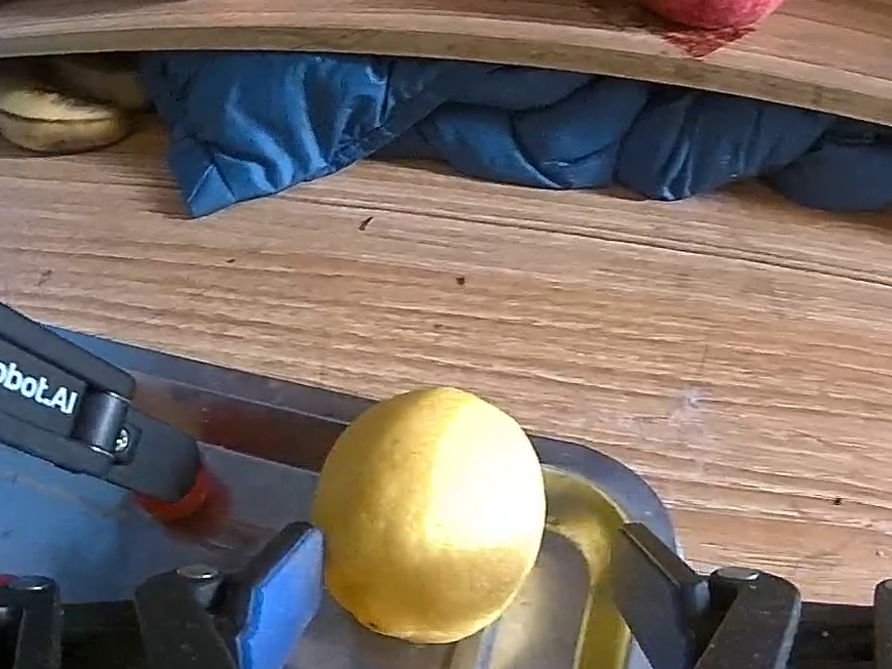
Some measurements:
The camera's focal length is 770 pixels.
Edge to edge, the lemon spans 5.1 centimeters.
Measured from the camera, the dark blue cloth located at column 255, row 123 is 29.8 centimeters away.
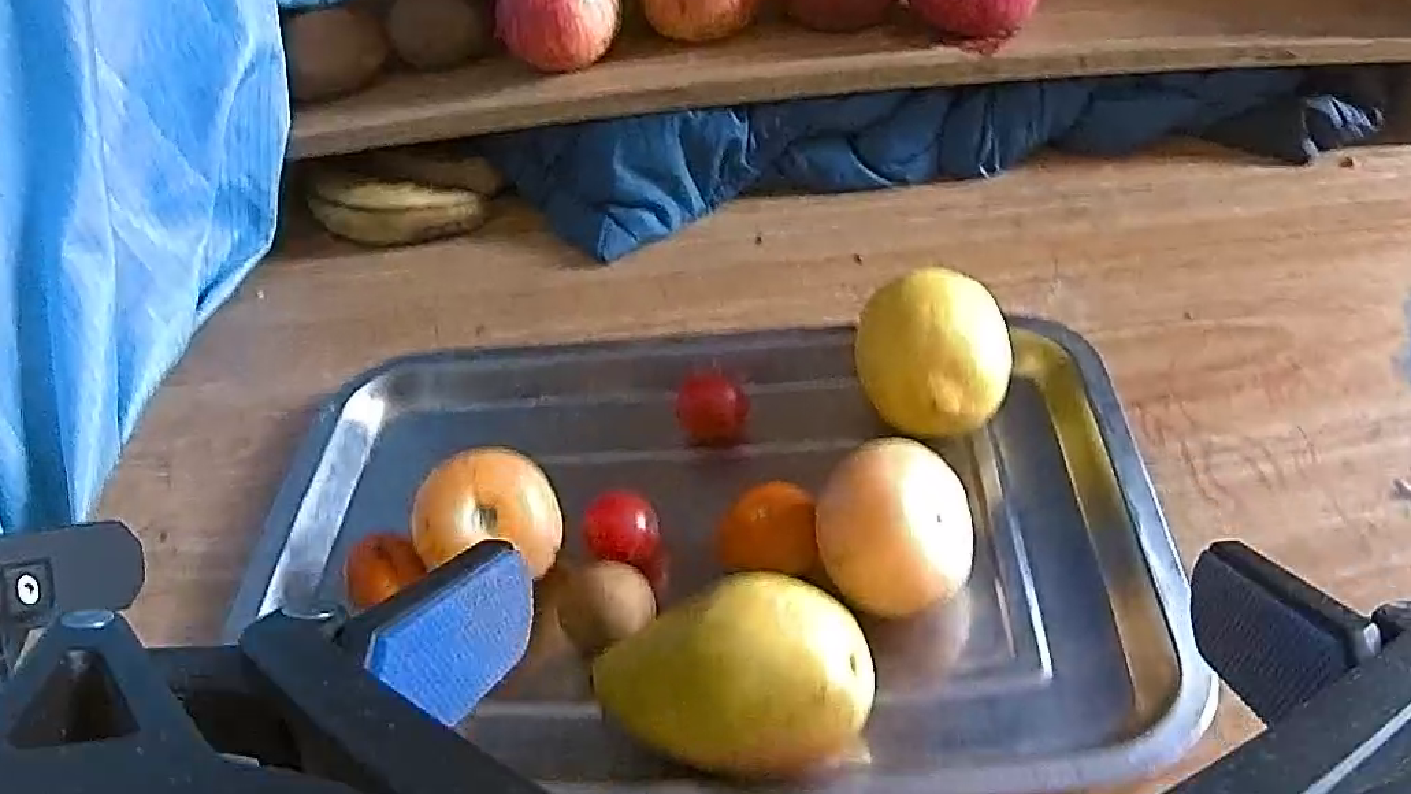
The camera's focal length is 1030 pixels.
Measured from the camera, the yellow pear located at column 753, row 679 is 23.1 centimeters away.
